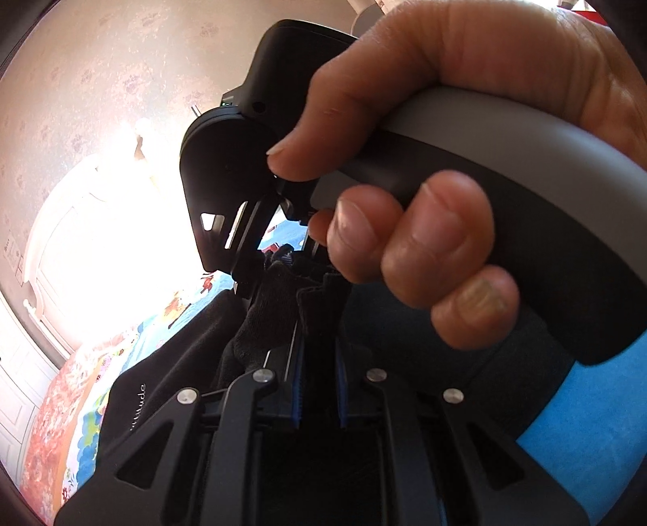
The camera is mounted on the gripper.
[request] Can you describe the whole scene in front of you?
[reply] A hand holds a black and grey handled device over bunched dark fabric, with black gripper jaws along the bottom of the view. Behind it are a colourful printed sheet and a bright blue surface. A white curved headboard-like piece stands against a patterned wall, with strong light glaring on the left.
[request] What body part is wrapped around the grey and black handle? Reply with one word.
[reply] Hand
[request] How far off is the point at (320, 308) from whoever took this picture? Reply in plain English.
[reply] It's roughly 10.6cm from the lens.
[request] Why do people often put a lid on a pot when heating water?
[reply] A lid traps heat and steam, so the water boils faster and uses less energy.
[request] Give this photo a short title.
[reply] Handheld Tool Above Dark Fabric
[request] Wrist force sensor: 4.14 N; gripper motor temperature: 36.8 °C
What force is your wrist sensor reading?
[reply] 4.14 N
